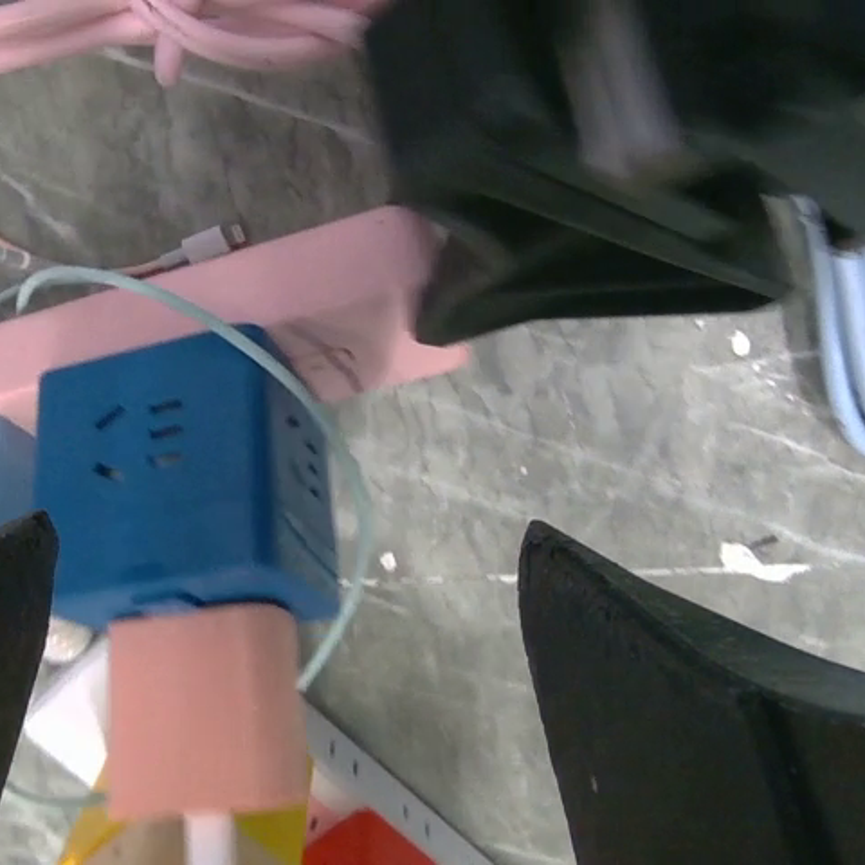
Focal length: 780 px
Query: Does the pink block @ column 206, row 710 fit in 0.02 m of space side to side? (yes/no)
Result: no
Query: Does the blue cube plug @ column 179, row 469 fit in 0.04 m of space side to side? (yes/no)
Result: no
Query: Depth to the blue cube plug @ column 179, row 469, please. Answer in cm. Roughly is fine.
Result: 17
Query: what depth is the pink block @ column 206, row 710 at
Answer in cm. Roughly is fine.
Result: 16
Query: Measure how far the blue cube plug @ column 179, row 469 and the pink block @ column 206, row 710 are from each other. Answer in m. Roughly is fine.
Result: 0.05
